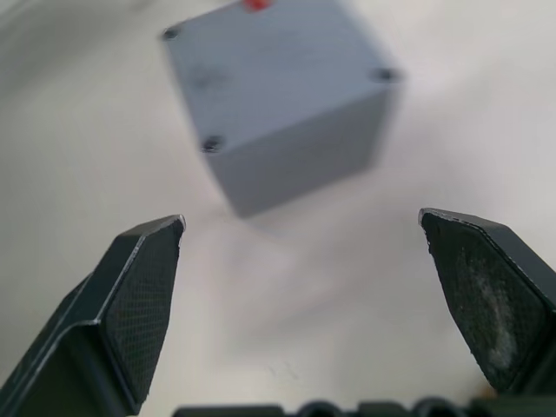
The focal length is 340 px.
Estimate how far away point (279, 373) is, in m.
0.133
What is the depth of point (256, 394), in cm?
12.9
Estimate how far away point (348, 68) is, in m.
0.125
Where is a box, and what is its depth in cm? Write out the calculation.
Pixel: (287, 86)
Edges: (195, 127), (379, 53)
Apparent size = sqrt((379 - 195)^2 + (127 - 53)^2) = 198 px
Real size: about 7.3 cm
Distance from the camera = focal length * real size / apparent size = 340 * 7.3 / 198 = 12.5 cm
